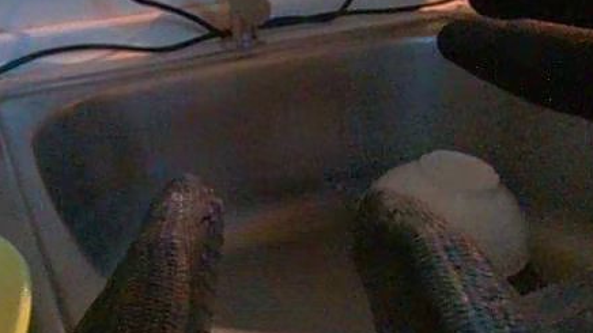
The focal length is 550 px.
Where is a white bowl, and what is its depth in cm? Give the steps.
Position in the image: (464, 199)
Edge pixels: (408, 163), (529, 242)
Size in the image = sqrt((529 - 408)^2 + (242 - 163)^2) = 145 px
Actual size ≈ 12.8 cm
Distance = focal length * actual size / size in the image = 550 * 12.8 / 145 = 48.6 cm
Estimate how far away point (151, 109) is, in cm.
46.6
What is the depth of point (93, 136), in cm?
42.9
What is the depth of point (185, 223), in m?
0.083
